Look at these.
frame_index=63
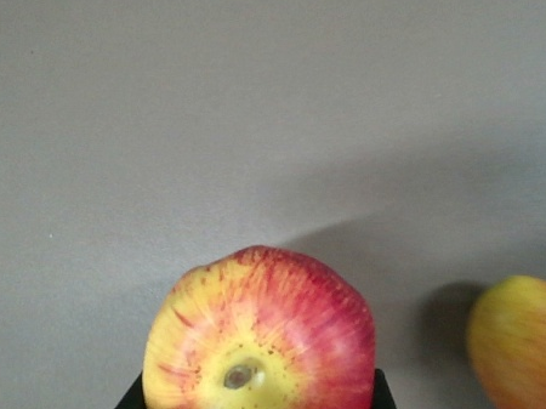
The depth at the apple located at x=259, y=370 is twelve centimetres.
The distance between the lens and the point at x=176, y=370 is twelve centimetres.
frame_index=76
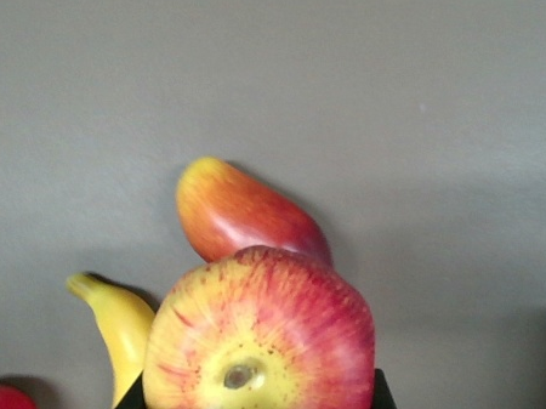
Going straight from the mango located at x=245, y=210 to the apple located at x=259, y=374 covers seventeen centimetres.
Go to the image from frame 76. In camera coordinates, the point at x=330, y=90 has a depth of thirty-four centimetres.
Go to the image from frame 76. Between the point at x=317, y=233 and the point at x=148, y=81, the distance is seventeen centimetres.
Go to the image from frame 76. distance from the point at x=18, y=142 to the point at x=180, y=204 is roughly fourteen centimetres
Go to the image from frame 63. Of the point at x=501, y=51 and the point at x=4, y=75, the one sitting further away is the point at x=4, y=75.
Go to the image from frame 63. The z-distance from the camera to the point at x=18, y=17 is twenty-five centimetres.
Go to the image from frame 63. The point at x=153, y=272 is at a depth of twenty-three centimetres.
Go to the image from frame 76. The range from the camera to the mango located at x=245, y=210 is twenty-nine centimetres.
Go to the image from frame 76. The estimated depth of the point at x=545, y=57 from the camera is thirty-three centimetres.
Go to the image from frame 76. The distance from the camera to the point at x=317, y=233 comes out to thirty centimetres.
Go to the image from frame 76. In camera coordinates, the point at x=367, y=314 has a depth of thirteen centimetres.
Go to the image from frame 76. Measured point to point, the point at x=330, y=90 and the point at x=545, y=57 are fifteen centimetres apart.
